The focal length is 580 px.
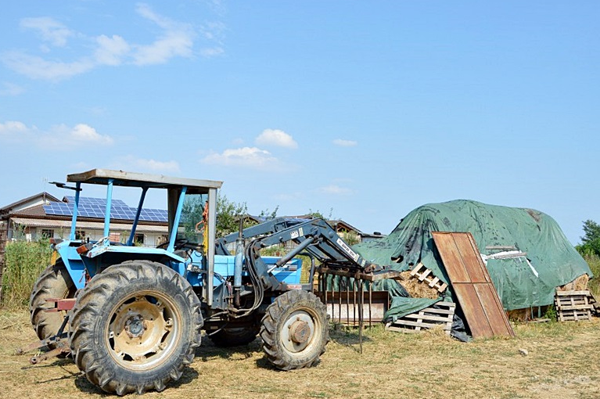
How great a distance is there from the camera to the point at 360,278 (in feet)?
31.9

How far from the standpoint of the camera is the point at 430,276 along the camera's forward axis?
44.2ft

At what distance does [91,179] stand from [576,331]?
37.2 feet

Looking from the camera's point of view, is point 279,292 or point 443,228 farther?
point 443,228

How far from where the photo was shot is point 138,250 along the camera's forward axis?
7.05 m

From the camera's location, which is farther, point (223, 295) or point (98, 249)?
point (223, 295)

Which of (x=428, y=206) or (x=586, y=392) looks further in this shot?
(x=428, y=206)

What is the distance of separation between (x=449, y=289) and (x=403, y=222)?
120 inches

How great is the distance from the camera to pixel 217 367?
8336 mm

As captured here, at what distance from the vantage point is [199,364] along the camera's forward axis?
8422 millimetres

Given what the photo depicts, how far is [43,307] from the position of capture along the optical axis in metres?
7.96

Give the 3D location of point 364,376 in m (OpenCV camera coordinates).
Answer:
(0.91, 2.51, 8.07)

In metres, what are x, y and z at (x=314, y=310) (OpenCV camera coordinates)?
(0.21, 1.65, 8.54)

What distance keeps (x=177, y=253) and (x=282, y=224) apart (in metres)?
1.83

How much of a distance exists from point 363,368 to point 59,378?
4.24 metres

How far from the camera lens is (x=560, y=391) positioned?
7587mm

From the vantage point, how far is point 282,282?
9055mm

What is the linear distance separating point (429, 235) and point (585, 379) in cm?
646

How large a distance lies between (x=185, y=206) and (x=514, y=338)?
7.86 metres

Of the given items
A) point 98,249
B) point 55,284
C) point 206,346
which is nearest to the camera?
point 98,249

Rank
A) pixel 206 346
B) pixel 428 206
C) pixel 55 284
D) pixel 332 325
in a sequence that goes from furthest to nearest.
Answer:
pixel 428 206 → pixel 332 325 → pixel 206 346 → pixel 55 284

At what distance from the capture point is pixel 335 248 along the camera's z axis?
31.3 ft

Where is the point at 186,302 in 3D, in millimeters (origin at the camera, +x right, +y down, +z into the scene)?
(-1373, 1248, 6983)
